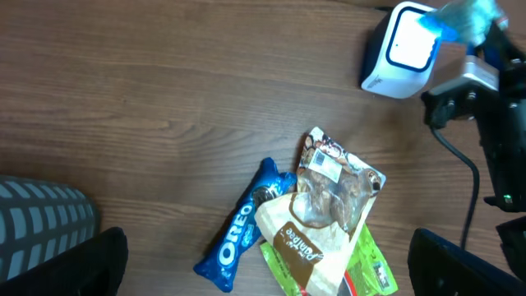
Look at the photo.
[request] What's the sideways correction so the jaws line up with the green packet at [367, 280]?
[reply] 0.158 metres right.
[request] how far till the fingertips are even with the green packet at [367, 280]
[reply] 0.203 metres.
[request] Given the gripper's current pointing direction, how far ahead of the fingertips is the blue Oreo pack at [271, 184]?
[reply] 0.255 metres.
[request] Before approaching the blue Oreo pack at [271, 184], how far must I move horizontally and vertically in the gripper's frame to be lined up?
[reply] 0.011 metres right, then 0.145 metres down.
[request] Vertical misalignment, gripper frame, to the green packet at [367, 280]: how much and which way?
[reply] 0.285 metres down.
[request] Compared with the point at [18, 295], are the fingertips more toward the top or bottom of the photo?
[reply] Top.
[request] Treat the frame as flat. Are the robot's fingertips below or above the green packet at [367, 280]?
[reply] Above.
